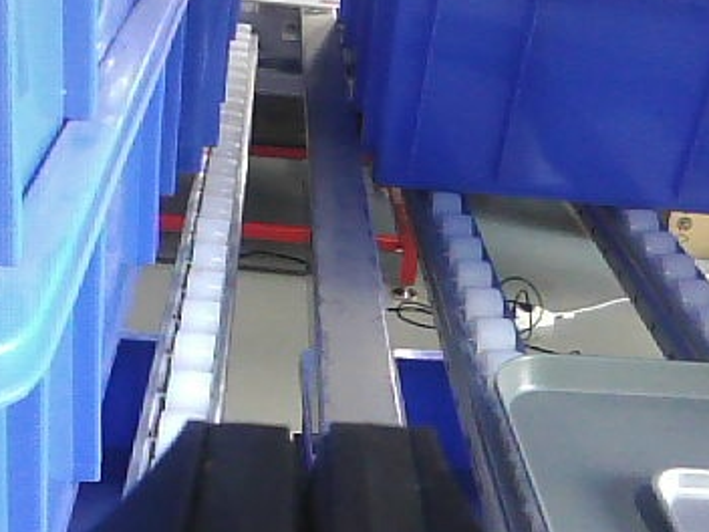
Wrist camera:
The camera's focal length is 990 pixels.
Prompt: How far away from the viewer does the spot at (190,395) sit?
Response: 19.2 inches

Prompt: Estimate the distance between the camera and the spot at (365,442).
Response: 4.2 inches

Prompt: Find the real distance, not the image one, between the spot at (587,363) and the spot at (389,39).
Response: 11.0 inches

Prompt: What depth would a depth sensor at the camera report for the spot at (341,142)?
Response: 32.1 inches

Prompt: Estimate the distance between the camera and the spot at (389,39).
Response: 26.8 inches

Prompt: Where along the depth axis is the spot at (160,142), counting from the camera?
Response: 24.8 inches

Prompt: How far from the camera would you say the spot at (587,363) is?
Response: 20.3 inches

